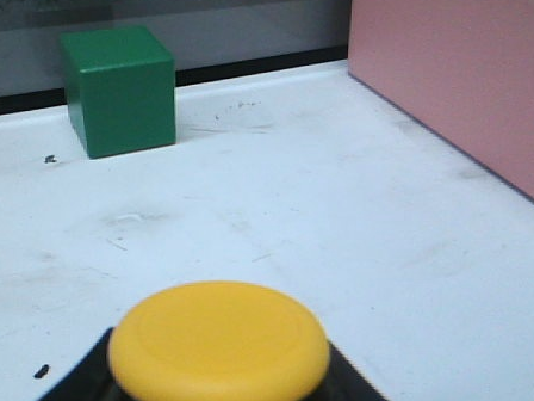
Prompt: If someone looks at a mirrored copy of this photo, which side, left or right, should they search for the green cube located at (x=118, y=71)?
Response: right

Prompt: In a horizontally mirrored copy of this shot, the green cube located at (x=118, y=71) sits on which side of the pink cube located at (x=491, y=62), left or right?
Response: right

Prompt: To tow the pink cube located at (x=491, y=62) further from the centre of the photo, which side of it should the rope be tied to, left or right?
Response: right

